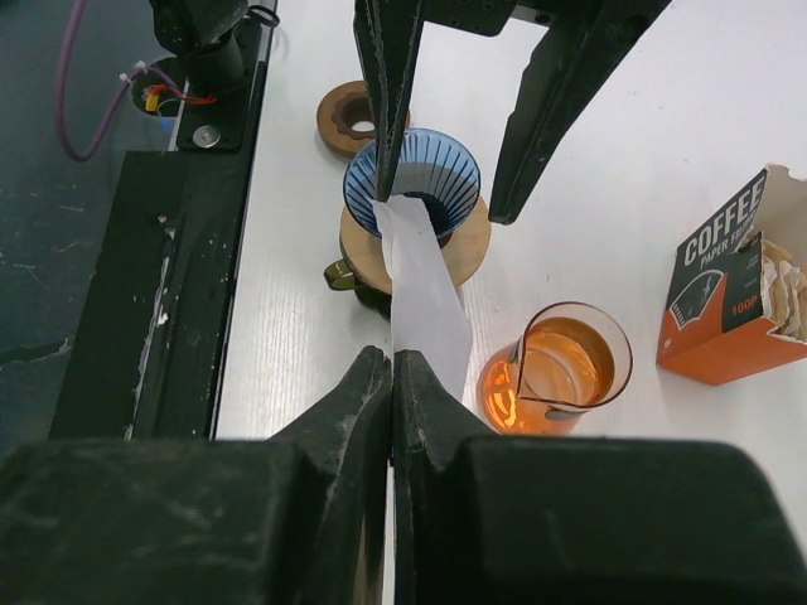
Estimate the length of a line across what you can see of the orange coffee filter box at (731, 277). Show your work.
Actual size ~ 15.2 cm
Endpoints: (731, 198), (731, 380)
Size in the image = 380 - 198 = 182 px
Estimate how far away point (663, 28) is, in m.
0.62
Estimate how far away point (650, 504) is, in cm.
3.0
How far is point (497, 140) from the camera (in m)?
0.54
